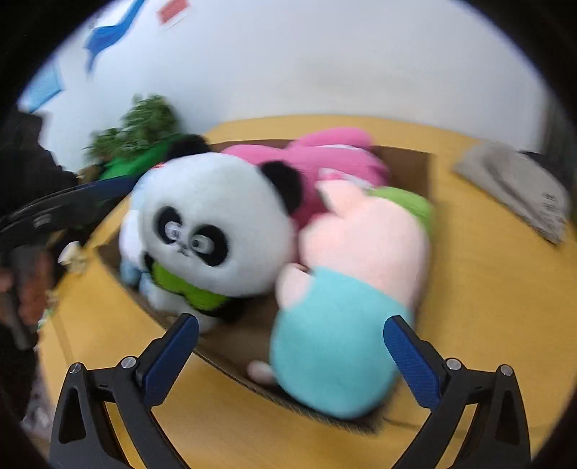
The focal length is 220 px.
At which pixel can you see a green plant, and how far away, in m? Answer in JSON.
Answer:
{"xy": [144, 126], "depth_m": 0.899}

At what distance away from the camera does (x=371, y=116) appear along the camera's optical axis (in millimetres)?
657

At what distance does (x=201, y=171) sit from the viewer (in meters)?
0.169

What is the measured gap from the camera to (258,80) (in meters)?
0.715

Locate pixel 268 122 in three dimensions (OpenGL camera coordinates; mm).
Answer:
(-84, 523, -812)

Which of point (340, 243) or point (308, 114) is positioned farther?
point (308, 114)

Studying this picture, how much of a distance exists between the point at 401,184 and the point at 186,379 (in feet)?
1.421

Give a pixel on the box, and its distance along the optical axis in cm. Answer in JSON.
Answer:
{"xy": [415, 162], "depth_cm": 29.7}

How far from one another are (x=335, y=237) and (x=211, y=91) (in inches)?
41.94

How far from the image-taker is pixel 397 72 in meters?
0.483

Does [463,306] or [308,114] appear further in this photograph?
[308,114]

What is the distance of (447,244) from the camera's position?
10.94 inches

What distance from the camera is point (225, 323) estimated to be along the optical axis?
25.9cm

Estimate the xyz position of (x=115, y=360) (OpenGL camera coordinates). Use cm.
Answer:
(-28.3, -18.0, -24.6)

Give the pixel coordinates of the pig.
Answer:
[353, 289]

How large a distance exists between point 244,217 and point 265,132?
681mm

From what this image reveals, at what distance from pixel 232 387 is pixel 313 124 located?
780mm

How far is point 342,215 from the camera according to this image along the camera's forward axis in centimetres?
19.6

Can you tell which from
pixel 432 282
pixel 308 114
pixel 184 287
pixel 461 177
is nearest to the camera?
pixel 184 287

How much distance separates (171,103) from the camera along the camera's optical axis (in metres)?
0.961
